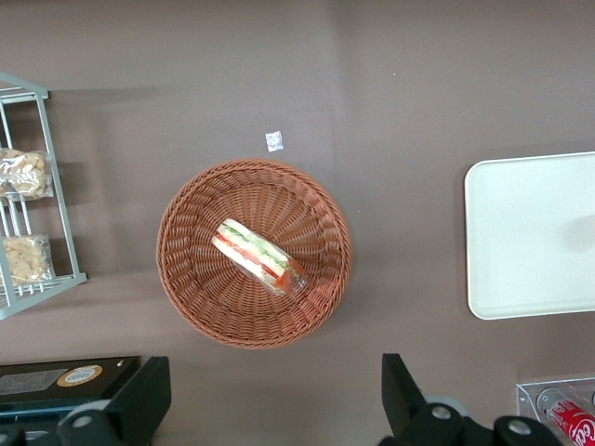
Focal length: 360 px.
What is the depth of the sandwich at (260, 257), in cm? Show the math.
Actual span ≈ 5.4 cm
Edges: (248, 274), (271, 243)
Apparent span = √((271 - 248)² + (274 - 243)²) = 39 px
Depth = focal length · actual span / apparent span = 360 · 5.4 / 39 = 49.8 cm
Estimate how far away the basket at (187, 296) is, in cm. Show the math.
Actual span ≈ 29.5 cm
Edges: (156, 254), (350, 254)
Apparent span = 350 - 156 = 194 px
Depth = focal length · actual span / apparent span = 360 · 29.5 / 194 = 54.7 cm
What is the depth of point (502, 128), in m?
0.574
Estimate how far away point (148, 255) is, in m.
0.605
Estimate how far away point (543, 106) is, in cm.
57.0
